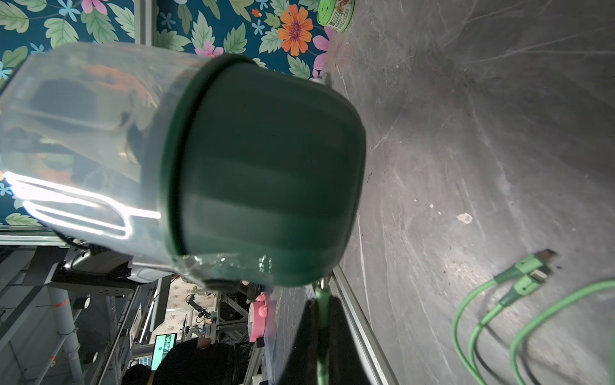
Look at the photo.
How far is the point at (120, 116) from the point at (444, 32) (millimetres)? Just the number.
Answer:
302
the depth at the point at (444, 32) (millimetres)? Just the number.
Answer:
241
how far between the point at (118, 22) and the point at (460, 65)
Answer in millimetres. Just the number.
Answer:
641
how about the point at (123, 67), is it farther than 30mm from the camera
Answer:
Yes.
